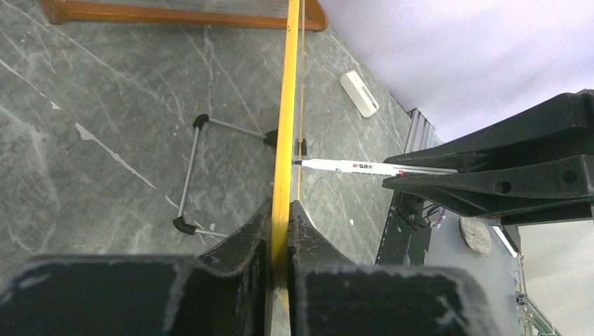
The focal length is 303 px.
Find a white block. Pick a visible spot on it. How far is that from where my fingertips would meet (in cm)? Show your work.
Where the fingertips would meet: at (283, 205), depth ≈ 14.9 cm
White block: at (359, 93), depth ≈ 63.1 cm
Ahead = object depth − fingertip depth = 63.1 − 14.9 = 48.2 cm
Right of the fingertips ≈ 13.9 cm
Down from the fingertips ≈ -17.8 cm
Straight-line distance = √(ahead² + right² + down²) = √(48.2² + 13.9² + (-17.8)²) = 53.2 cm
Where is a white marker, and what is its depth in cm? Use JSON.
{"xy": [349, 166], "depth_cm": 22.7}
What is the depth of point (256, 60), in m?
0.509
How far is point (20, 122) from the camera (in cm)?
27.5
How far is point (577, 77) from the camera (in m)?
0.647
